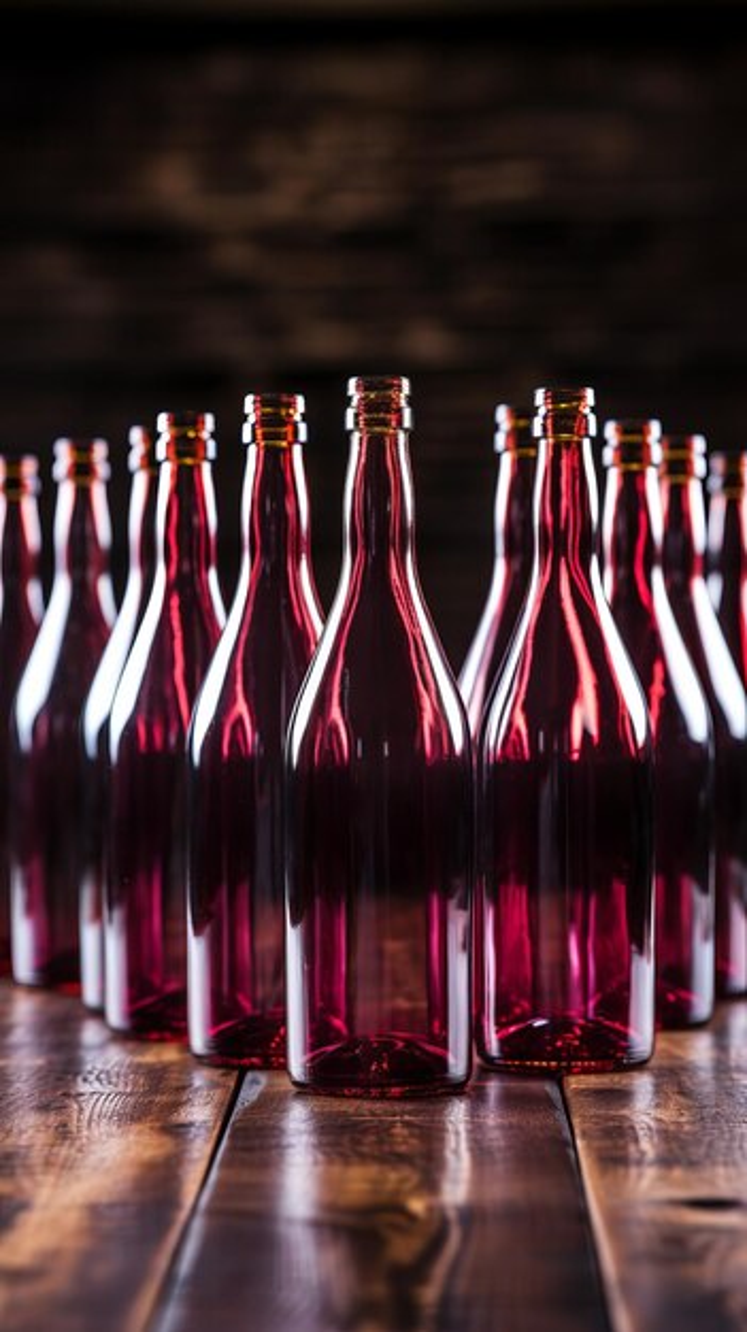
> Along the viewing direction, how far away is pixel (230, 830) (m)?
1.31
> Work out how far the glass bottle @ (382, 805) is from the camera's viewpoint. (Unit: m)
1.25
> Depth of the bottle base @ (379, 1069) from the viewer (m)?
1.24
